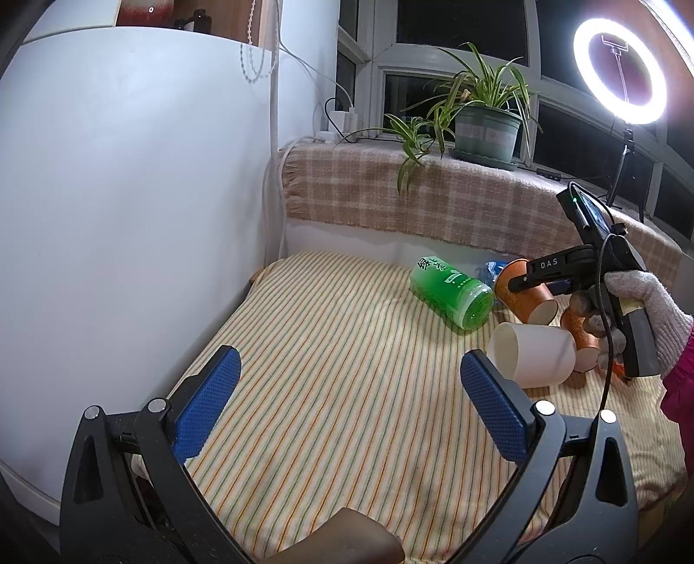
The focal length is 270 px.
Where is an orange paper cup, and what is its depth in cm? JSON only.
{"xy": [533, 306], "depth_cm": 26.9}
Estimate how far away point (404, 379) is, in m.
0.269
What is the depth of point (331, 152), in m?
0.422
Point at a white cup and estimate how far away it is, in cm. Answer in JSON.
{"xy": [531, 355], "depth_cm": 20.9}
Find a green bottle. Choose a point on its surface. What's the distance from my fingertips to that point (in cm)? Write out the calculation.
Where the fingertips would meet: pixel (346, 345), depth ≈ 13.1 cm
Green bottle: pixel (459, 296), depth ≈ 31.7 cm
Ahead = object depth − fingertip depth = 31.7 − 13.1 = 18.6 cm
Right of the fingertips ≈ 14.2 cm
Down from the fingertips ≈ -0.8 cm
Distance = √(ahead² + right² + down²) = √(18.6² + 14.2² + (-0.8)²) = 23.4 cm
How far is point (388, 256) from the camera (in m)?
0.491
